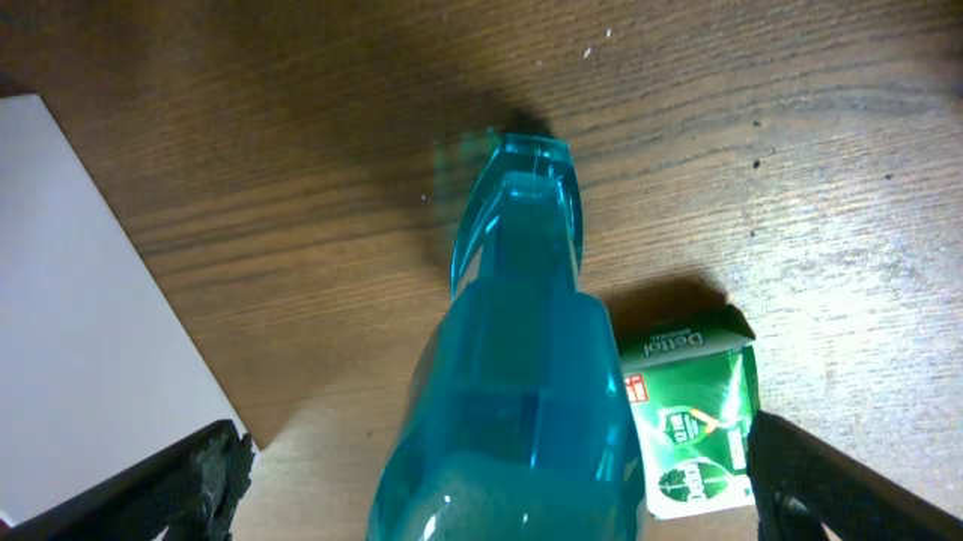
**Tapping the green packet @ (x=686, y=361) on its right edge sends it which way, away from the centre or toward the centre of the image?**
Toward the centre.

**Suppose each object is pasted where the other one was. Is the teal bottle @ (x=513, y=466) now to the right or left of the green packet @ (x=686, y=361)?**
Right.

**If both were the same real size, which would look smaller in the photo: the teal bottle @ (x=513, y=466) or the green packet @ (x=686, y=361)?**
The green packet.

